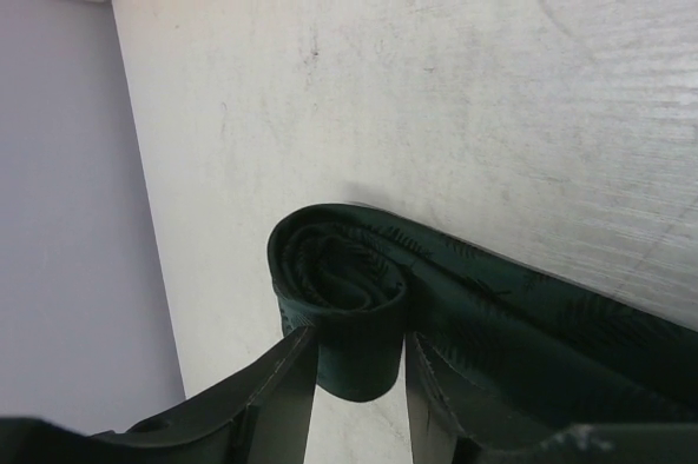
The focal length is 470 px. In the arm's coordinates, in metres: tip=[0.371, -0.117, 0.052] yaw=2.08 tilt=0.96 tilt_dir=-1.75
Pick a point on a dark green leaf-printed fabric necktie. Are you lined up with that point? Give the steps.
Dark green leaf-printed fabric necktie: pixel (567, 356)
Going straight down, the gripper lands at: (387, 330)
Offset right in the picture ~ 0.054 m
Offset up in the picture ~ 0.005 m (measured parallel to the ground, though from here the point appears below the landing spot)
Picture right, in the arm's axes = (cos(yaw), sin(yaw)) = (cos(2.08), sin(2.08)) = (-0.487, 0.873)
Picture up, in the arm's axes = (-sin(yaw), cos(yaw)) = (-0.873, -0.487)
Move = offset right * picture right + offset up * picture up = 0.054 * (-0.487, 0.873) + 0.005 * (-0.873, -0.487) = (-0.031, 0.045) m
Goal = tip + move = (0.371, -0.117) + (-0.031, 0.045) = (0.340, -0.072) m
Distance to move = sqrt((-0.031)**2 + 0.045**2) = 0.055 m
Lined up (within 0.02 m)? 0.055 >= 0.02, so no
